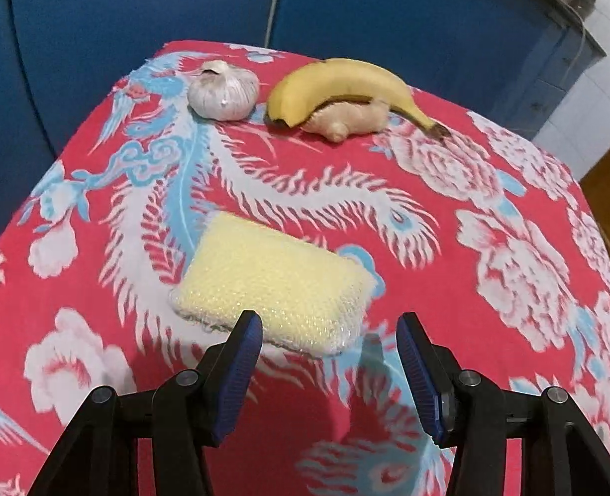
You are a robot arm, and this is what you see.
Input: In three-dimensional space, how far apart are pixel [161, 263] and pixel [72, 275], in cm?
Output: approximately 5.6cm
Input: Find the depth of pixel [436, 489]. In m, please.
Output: approximately 0.108m
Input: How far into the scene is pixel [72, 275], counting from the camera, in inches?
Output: approximately 5.2in
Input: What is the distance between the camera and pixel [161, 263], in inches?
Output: approximately 5.8in
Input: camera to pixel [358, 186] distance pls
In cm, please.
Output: approximately 20.0cm
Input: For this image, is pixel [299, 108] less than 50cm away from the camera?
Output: yes
